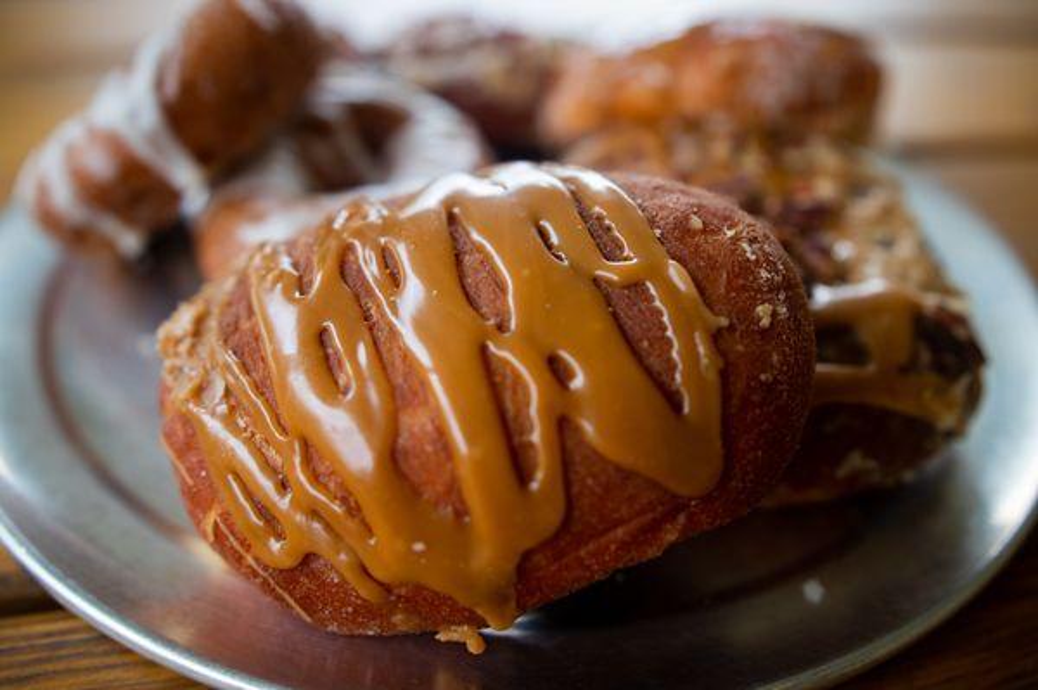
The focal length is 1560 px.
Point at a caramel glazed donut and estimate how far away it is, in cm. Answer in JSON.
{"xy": [486, 396], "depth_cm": 24.3}
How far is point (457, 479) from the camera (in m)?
0.244
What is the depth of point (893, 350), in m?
0.299
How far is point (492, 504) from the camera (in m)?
0.243
